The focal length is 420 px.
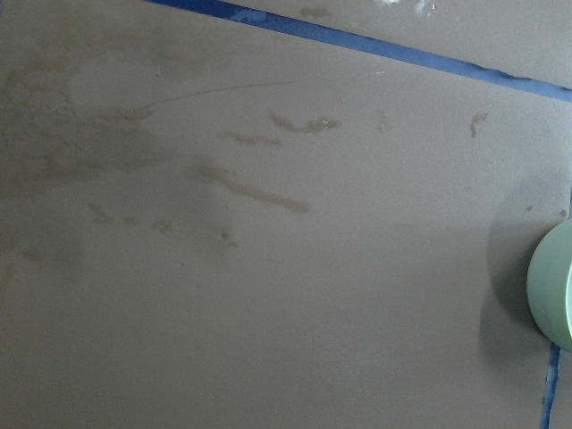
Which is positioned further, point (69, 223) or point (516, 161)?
point (516, 161)

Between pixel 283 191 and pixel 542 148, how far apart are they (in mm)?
197

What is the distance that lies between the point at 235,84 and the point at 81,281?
0.145 metres

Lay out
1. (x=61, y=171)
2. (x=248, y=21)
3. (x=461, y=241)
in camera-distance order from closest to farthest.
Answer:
(x=61, y=171), (x=248, y=21), (x=461, y=241)

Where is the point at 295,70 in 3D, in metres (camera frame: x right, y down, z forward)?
(0.006, -0.091, 0.259)

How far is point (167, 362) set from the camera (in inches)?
9.69

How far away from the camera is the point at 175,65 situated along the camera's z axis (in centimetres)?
24.2

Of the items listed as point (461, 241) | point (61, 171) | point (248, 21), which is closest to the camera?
point (61, 171)

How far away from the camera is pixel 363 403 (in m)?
0.275

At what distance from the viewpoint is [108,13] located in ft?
0.766

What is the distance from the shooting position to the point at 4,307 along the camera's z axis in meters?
0.226

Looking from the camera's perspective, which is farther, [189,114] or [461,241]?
[461,241]

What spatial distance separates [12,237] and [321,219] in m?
0.176

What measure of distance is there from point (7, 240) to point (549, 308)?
333 mm

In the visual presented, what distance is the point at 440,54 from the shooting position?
0.923ft

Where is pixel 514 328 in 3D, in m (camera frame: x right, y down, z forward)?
(0.165, 0.081, 0.301)

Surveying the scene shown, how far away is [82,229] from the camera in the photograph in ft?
0.766

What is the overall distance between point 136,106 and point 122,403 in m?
0.172

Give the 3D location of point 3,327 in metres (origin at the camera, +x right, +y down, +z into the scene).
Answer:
(-0.155, 0.060, 0.226)

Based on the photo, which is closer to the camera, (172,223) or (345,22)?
(172,223)

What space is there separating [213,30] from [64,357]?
20.6cm

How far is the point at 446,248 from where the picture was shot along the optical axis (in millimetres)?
286

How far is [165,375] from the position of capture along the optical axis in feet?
0.807
